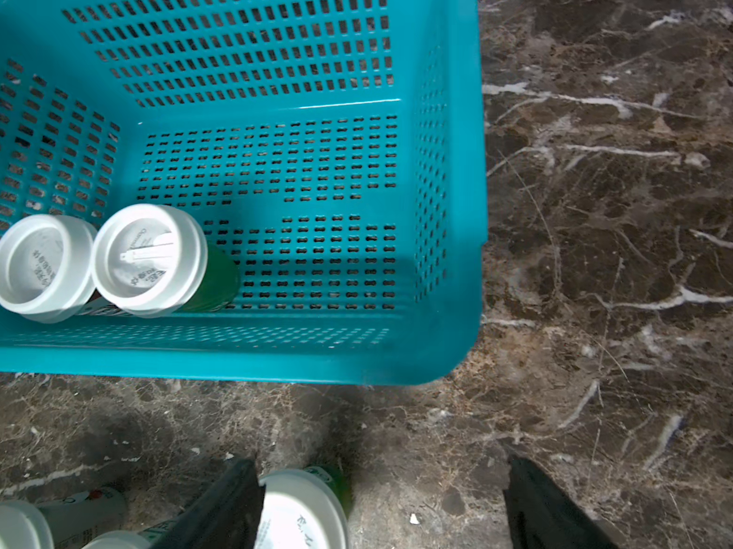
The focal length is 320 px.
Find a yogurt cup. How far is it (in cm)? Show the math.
Position in the image: (159, 271)
Edge pixels: (158, 206), (169, 313)
Size in pixels = √((169 - 158)² + (313 - 206)²) = 108 px
Actual size ≈ 6.5 cm
Distance = focal length × actual size / size in pixels = 320 × 6.5 / 108 = 19.3 cm
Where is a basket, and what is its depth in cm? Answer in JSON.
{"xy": [294, 120], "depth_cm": 30.0}
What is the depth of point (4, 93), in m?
0.235
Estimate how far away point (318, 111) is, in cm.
29.8
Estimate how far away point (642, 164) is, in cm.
25.3
